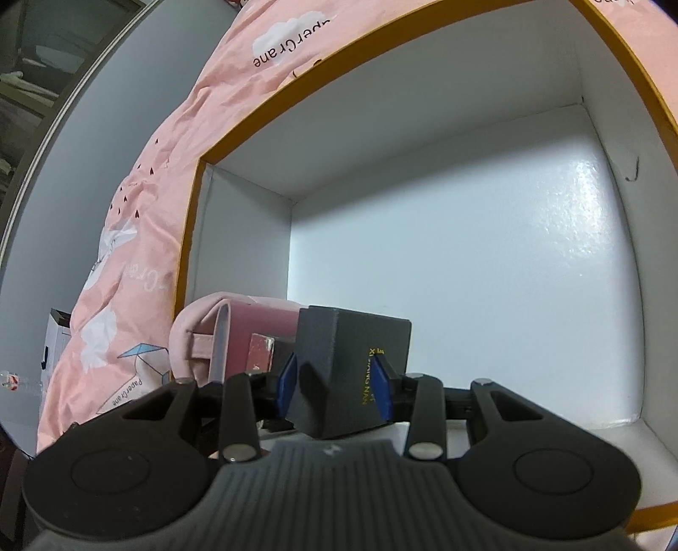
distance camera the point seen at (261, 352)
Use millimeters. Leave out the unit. 179
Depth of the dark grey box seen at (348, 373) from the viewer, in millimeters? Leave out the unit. 150
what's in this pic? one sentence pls A black gripper with blue fingertips is at a dark box inside a white, orange-rimmed container that also holds a pink item, all on pink printed fabric.
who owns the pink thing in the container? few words Can't tell from the photo.
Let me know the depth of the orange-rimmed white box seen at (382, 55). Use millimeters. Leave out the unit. 148
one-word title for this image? Grasping
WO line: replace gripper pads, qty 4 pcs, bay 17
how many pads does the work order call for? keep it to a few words 4 pcs
